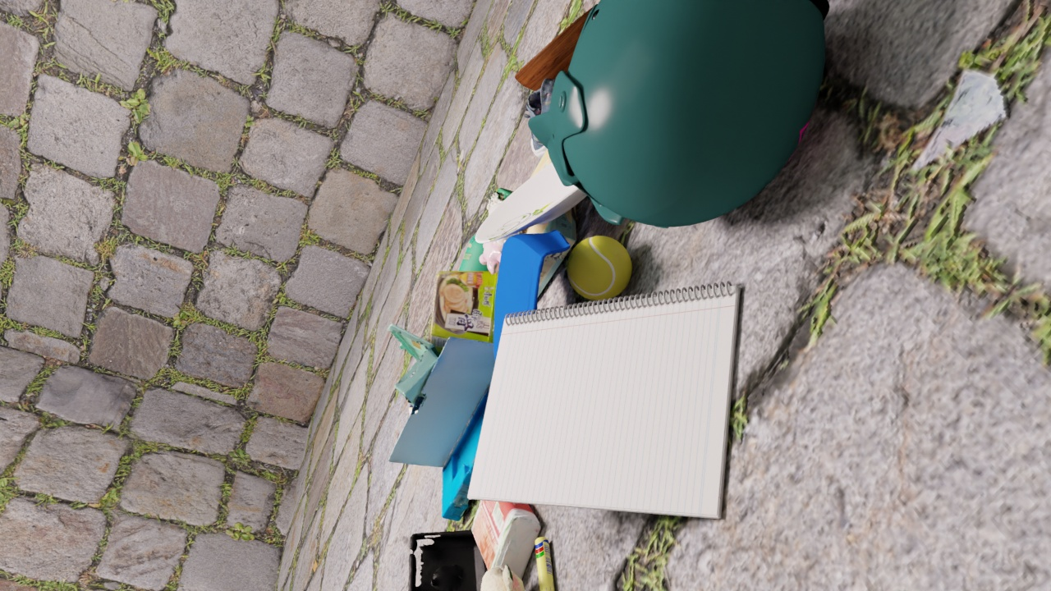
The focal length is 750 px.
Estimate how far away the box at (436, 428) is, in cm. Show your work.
Opposite edges: (482, 340), (444, 517)
Actual size ≈ 23.2 cm
Size in the image = sqrt((482 - 444)^2 + (517 - 340)^2) = 181 px
Depth = focal length * actual size / size in the image = 750 * 23.2 / 181 = 96.1 cm
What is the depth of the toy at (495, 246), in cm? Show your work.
Opposite edges: (500, 194), (488, 271)
Actual size ≈ 10.7 cm
Size in the image = sqrt((500 - 488)^2 + (271 - 194)^2) = 78 px
Depth = focal length * actual size / size in the image = 750 * 10.7 / 78 = 102.9 cm
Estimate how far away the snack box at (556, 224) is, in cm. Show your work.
Opposite edges: (547, 153), (539, 298)
Actual size ≈ 19.8 cm
Size in the image = sqrt((547 - 539)^2 + (298 - 153)^2) = 145 px
Depth = focal length * actual size / size in the image = 750 * 19.8 / 145 = 102.4 cm
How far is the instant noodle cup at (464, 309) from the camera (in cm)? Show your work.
Opposite edges: (441, 271), (441, 348)
Actual size ≈ 10.8 cm
Size in the image = 348 - 271 = 77 px
Depth = focal length * actual size / size in the image = 750 * 10.8 / 77 = 105.2 cm
